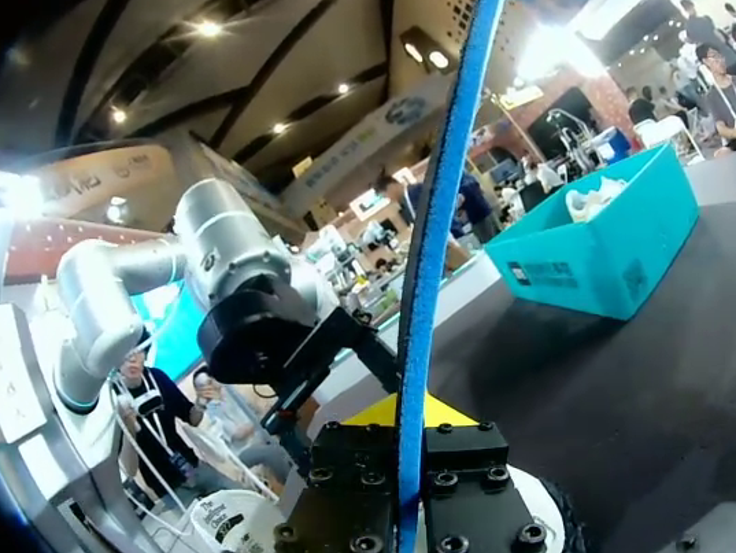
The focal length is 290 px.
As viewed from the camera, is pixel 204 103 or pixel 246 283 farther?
pixel 204 103

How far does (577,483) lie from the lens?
13.7 cm

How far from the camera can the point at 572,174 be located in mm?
4756

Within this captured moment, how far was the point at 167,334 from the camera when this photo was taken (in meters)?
1.262

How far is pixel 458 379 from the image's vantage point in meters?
0.456

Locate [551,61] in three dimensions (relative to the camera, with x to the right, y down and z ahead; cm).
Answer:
(349.9, -455.9, 377.0)

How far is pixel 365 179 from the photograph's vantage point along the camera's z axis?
22.182 feet

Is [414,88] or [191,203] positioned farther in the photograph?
[414,88]

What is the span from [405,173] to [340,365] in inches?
242.82

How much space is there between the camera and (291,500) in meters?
0.400

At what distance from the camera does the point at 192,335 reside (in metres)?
1.281

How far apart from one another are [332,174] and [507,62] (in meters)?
4.868

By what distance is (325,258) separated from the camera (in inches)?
66.20

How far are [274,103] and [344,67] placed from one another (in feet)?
5.598

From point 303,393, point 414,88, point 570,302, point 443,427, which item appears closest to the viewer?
point 443,427

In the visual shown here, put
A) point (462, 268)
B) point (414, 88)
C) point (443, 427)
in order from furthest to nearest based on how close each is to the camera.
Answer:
point (414, 88), point (462, 268), point (443, 427)

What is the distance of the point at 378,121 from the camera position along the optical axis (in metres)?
6.181

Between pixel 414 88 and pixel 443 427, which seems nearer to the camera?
pixel 443 427

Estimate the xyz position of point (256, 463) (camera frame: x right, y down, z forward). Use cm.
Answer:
(-85.0, 129.8, 164.4)

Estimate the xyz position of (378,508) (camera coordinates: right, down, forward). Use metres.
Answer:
(0.000, 0.056, 0.054)

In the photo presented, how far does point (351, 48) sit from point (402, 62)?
1372 millimetres

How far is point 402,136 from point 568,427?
6993 millimetres

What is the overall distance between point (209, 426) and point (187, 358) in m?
0.432
